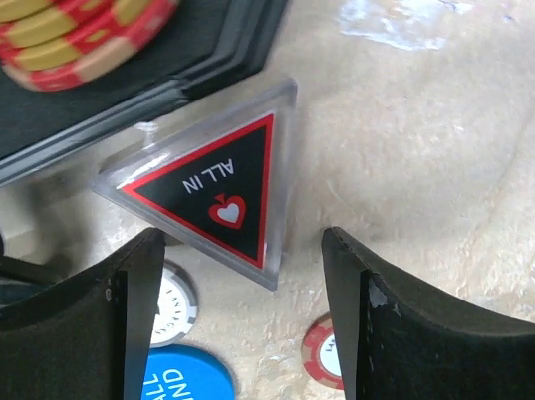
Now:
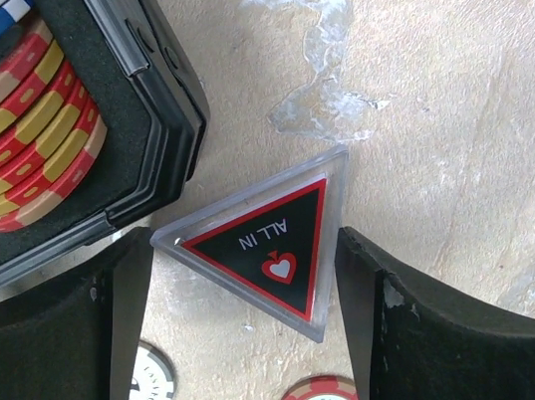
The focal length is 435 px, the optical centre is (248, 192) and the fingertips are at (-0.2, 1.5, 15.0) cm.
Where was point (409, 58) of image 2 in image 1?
out of view
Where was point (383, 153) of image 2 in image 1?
[454, 66]
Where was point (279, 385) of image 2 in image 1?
[308, 315]
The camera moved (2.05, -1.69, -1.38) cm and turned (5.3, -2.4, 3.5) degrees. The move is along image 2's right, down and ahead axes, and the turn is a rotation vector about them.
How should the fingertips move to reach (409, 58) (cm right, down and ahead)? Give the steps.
Same point in image 1: out of view, so can't triangulate
Estimated depth ≈ 13.4 cm
Right of the camera = (x - centre x) · depth / focal length = (409 - 248) · 13.4 / 435 = 5.0 cm
Down from the camera = (y - centre y) · depth / focal length = (58 - 192) · 13.4 / 435 = -4.1 cm
From the fingertips = (right, down, depth) - fingertips = (5.0, -4.1, 13.4) - (-0.2, 1.5, 15.0) = (5.2, -5.6, -1.6) cm
Between the fingers? no
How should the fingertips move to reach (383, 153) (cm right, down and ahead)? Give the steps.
Same point in image 1: (454, 66)
Lens distortion: small
With the camera's turn undone = (454, 66) rotated by (-5.3, 2.4, -3.5) degrees = (465, 94)
Parallax in x = 465 - 383 = 82 px
Pixels from centre = 465 - 248 = 217 px
Depth = (focal length · move right - pixels from centre · move ahead) / parallax = (435 · 2.05 - 217 · (-1.38)) / 82 = (891.75 - (-299.46)) / 82 = 1191.21 / 82 = 14.5 cm
Right of the camera = (x - centre x) · depth / focal length = (383 - 248) · 14.5 / 435 = 4.5 cm
Down from the camera = (y - centre y) · depth / focal length = (153 - 192) · 14.5 / 435 = -1.3 cm
From the fingertips = (right, down, depth) - fingertips = (4.5, -1.3, 14.5) - (-0.2, 1.5, 15.0) = (4.7, -2.8, -0.5) cm
Between the fingers? no
